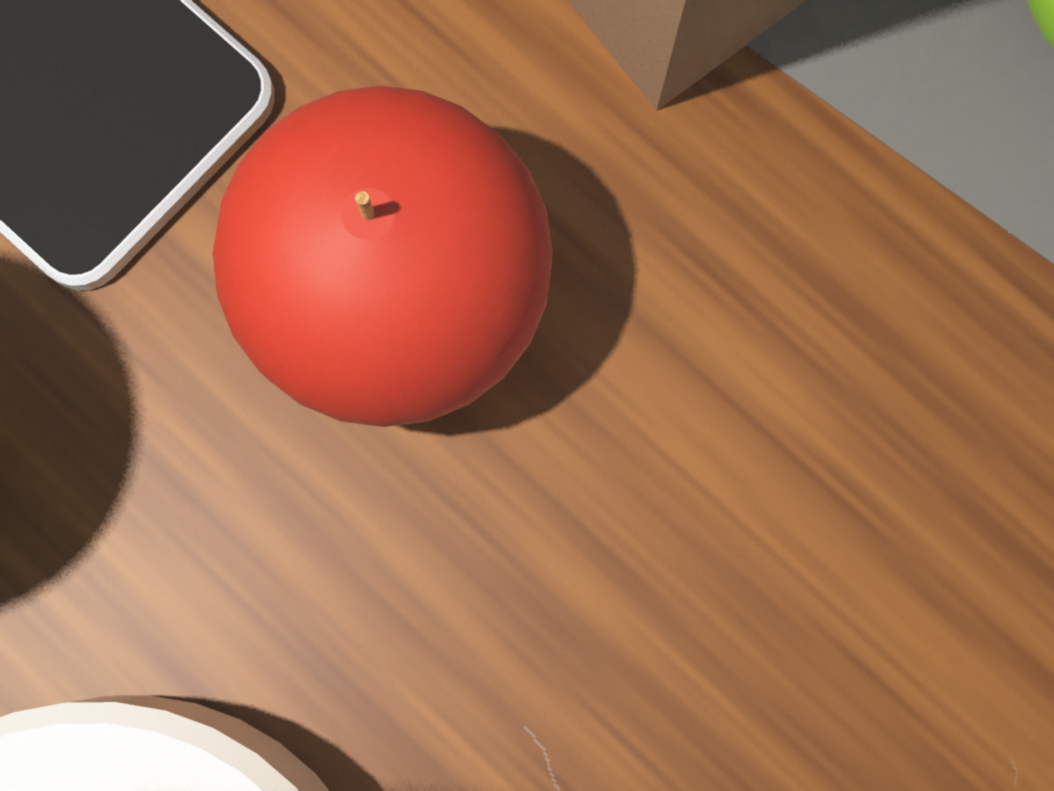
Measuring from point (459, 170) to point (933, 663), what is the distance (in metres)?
0.15

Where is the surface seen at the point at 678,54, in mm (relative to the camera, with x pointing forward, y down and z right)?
(311, -75, 33)

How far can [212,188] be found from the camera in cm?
33.7

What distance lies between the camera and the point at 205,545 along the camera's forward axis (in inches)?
12.73

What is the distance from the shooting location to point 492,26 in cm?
34.4

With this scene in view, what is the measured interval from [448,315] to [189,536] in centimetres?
9.4

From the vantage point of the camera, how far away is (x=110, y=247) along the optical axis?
0.33 meters

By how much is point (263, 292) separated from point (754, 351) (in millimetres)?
119

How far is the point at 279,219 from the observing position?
271 mm

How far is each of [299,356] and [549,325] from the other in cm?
7.5

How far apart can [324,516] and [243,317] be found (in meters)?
0.06

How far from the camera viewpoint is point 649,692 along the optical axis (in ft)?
1.04

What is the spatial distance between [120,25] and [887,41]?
184 mm

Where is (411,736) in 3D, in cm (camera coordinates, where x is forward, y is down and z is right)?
(31.7, 7.6, -2.6)

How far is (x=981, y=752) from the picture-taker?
316 mm

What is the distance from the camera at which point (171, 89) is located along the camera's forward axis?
33.2cm

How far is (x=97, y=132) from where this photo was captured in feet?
1.08

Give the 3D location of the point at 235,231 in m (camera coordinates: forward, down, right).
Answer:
(0.278, -0.032, -0.057)
